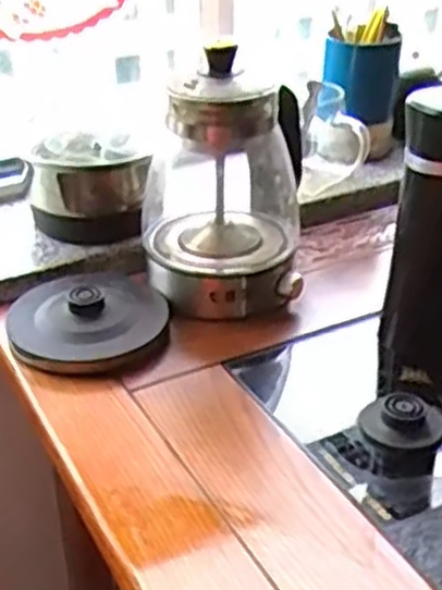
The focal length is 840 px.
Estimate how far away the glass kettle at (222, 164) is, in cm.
72.4
